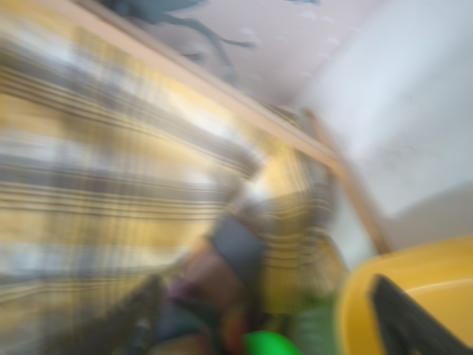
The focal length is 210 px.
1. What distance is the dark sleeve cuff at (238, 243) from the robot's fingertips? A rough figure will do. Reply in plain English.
Roughly 0.18 meters.
